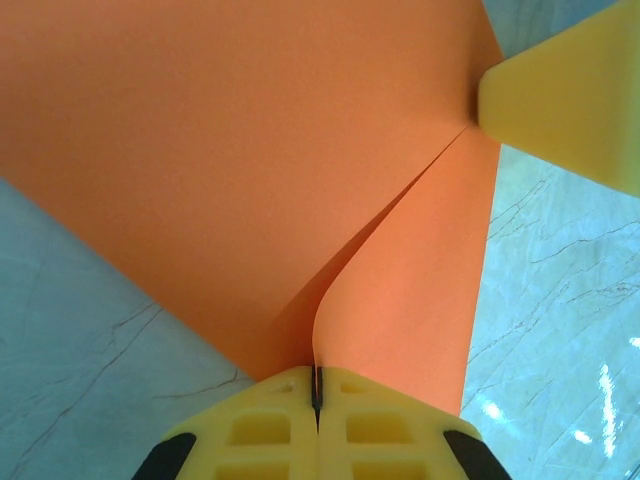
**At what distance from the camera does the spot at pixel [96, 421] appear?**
7.1cm

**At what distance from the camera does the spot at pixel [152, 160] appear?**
6.5cm

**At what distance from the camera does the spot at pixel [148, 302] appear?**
7.1cm

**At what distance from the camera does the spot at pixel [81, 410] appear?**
6.9cm

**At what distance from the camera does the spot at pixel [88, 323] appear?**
6.7cm

